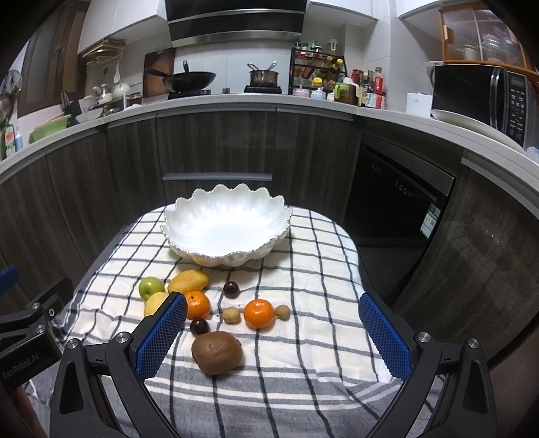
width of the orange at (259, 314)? Roughly 1.8in
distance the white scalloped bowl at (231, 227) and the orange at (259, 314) Roughly 10.7in
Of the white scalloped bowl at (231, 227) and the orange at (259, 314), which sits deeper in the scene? The white scalloped bowl
